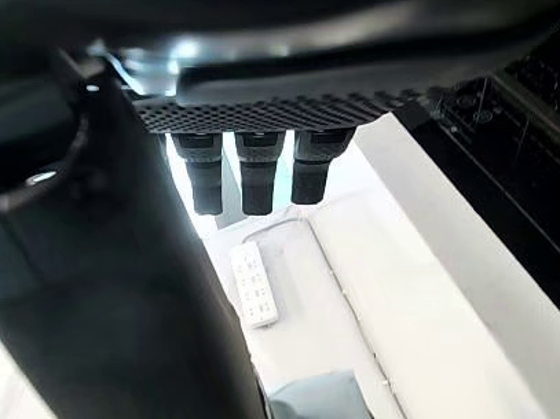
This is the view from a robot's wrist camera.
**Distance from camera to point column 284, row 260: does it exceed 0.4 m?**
Yes.

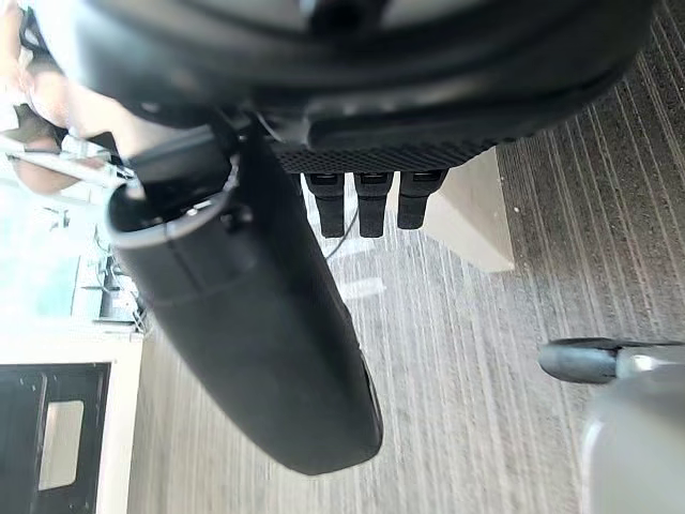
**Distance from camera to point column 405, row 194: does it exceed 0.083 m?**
Yes.

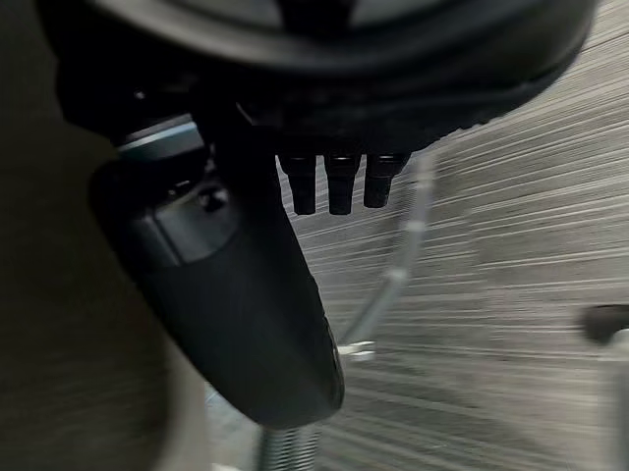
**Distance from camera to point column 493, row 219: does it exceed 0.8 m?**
No.

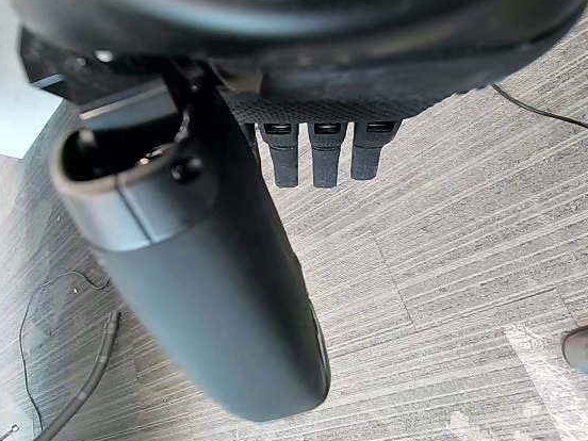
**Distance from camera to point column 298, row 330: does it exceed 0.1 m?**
No.

